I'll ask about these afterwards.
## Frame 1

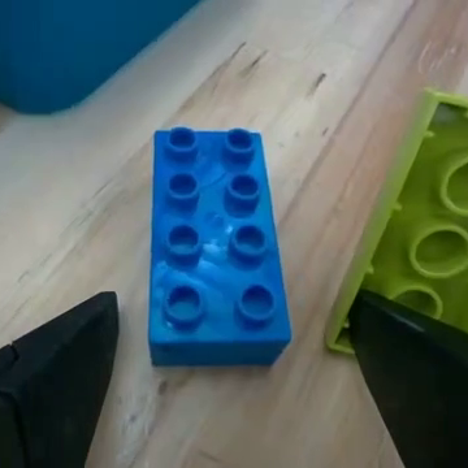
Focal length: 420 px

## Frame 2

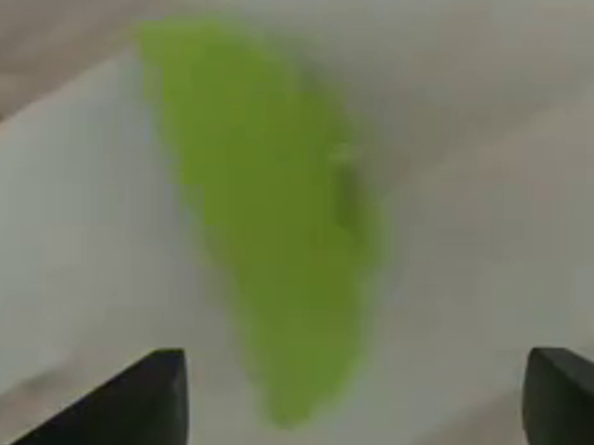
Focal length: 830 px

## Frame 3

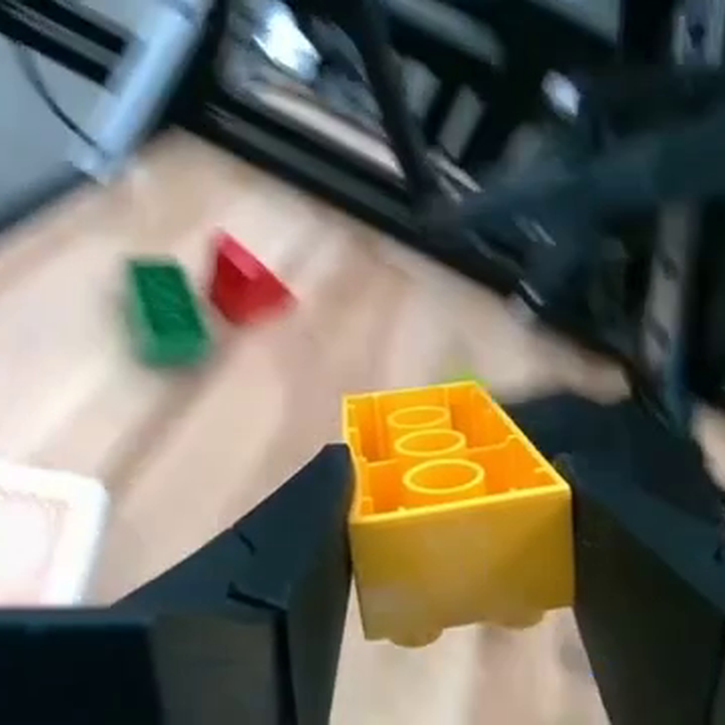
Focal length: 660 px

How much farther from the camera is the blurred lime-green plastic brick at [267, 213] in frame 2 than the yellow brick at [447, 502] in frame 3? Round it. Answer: 6 cm
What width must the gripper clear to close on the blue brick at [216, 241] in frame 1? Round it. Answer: 3 cm
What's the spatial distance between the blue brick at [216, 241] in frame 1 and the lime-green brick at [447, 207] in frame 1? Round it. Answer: 5 cm
